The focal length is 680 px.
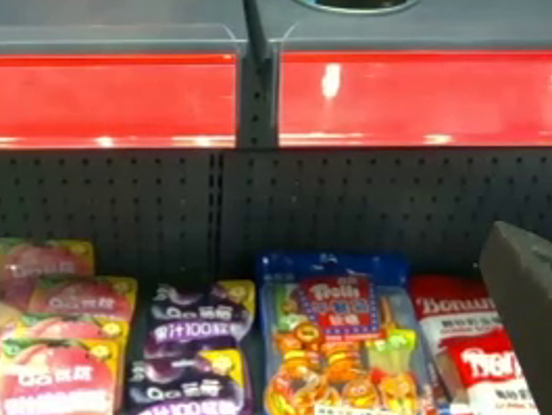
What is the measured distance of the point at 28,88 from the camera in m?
0.288

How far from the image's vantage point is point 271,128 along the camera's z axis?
31.0 cm

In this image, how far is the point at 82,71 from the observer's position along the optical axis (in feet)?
0.946

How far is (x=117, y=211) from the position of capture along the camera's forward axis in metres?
0.710

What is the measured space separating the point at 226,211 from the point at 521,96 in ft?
1.457

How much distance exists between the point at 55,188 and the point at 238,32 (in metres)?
0.435

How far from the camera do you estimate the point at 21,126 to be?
0.291 metres

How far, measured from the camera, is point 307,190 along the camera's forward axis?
724 millimetres

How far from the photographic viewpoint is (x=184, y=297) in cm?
71.6

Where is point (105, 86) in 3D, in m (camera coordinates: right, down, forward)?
(-0.074, -0.052, 0.291)

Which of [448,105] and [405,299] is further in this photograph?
[405,299]

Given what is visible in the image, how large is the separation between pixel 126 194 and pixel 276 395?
0.256 m

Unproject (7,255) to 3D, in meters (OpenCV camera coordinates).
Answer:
(-0.296, 0.052, 0.717)

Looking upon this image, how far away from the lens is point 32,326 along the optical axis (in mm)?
647

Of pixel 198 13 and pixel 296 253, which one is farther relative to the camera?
pixel 296 253

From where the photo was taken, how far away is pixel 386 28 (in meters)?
0.320

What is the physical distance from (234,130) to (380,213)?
0.471 meters

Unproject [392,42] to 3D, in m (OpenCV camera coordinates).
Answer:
(0.047, -0.068, 0.304)

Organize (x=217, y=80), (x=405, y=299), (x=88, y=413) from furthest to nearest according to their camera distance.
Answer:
(x=405, y=299) → (x=88, y=413) → (x=217, y=80)

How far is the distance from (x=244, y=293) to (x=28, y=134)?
0.451 metres

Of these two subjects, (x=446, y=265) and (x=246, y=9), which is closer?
(x=246, y=9)

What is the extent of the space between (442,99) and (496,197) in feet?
1.587

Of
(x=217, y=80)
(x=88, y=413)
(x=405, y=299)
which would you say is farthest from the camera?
(x=405, y=299)
